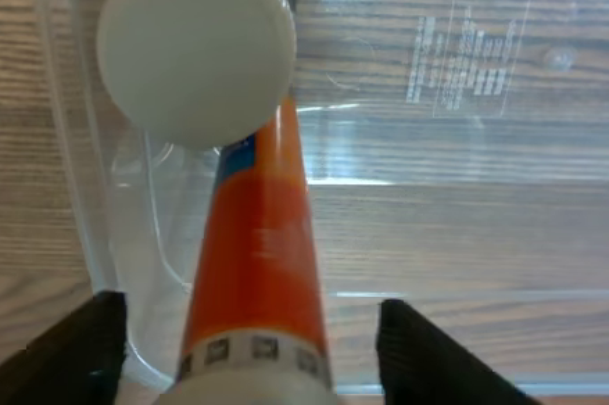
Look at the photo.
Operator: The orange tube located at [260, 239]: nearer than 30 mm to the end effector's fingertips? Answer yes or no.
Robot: Yes.
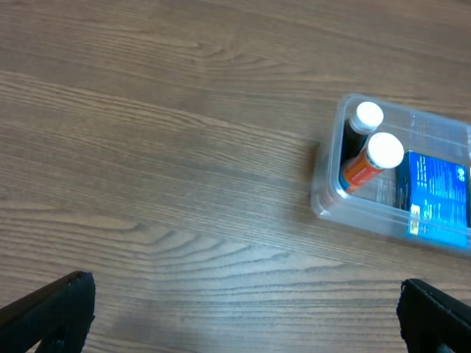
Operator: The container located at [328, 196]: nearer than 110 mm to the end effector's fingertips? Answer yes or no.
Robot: No.
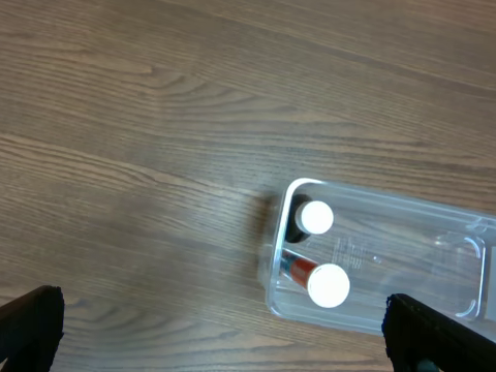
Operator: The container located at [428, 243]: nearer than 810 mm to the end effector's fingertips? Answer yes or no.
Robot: Yes.
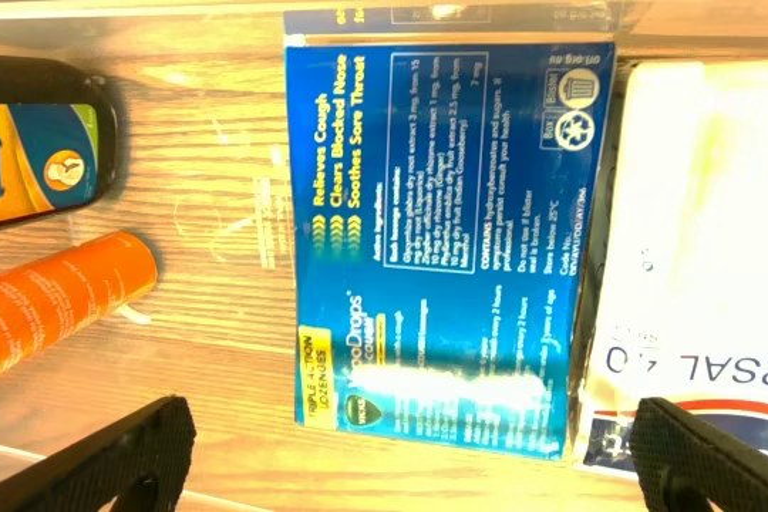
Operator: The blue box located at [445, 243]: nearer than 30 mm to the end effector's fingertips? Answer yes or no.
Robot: No.
